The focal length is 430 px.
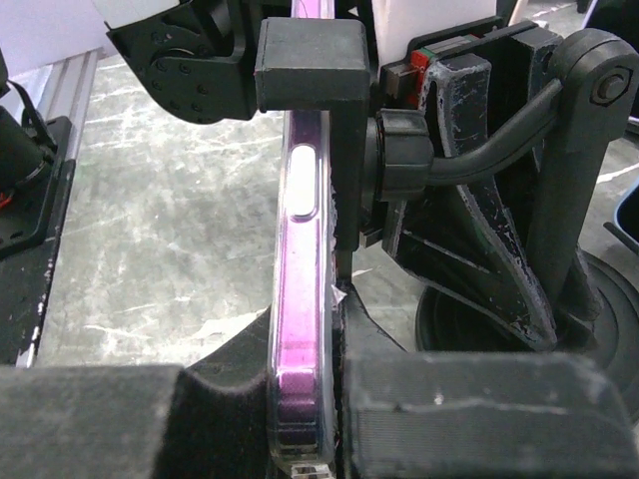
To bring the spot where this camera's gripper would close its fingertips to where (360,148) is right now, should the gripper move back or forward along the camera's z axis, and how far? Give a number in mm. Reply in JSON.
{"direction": "back", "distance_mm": 44}

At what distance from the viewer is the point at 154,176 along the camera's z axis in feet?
1.270

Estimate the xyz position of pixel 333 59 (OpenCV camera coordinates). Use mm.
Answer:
(3, -39, 94)

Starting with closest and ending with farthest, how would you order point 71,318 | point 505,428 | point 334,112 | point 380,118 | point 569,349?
point 505,428 < point 334,112 < point 380,118 < point 569,349 < point 71,318

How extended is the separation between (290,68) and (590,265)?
8.39 inches

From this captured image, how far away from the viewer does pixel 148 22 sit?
216 mm

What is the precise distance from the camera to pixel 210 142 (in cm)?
40.2

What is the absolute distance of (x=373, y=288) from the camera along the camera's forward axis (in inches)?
10.06

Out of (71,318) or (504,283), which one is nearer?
(504,283)

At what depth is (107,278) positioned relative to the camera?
0.317m

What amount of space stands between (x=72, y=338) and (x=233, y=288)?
110mm

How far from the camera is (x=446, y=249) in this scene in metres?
0.187

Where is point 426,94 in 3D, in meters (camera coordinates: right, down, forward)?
(0.036, -0.049, 0.143)

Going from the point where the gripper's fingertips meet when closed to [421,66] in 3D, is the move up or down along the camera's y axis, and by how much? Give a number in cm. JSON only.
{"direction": "up", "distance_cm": 7.8}

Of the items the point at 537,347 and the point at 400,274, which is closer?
the point at 537,347

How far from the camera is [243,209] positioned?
330 mm

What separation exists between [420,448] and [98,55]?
0.718 metres

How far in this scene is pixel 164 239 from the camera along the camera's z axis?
1.083 feet

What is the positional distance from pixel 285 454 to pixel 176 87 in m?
0.219

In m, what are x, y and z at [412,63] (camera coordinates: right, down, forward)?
(0.033, -0.062, 0.151)

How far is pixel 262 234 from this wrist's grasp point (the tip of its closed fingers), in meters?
0.166

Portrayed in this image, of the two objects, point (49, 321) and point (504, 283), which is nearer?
point (504, 283)

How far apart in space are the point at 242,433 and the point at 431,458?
0.025 meters

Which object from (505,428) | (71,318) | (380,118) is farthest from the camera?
(71,318)

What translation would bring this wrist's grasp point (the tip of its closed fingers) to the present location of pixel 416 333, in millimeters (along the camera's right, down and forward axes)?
(49, 32, 77)

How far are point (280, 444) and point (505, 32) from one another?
15.8cm

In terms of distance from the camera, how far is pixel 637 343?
19.2 cm
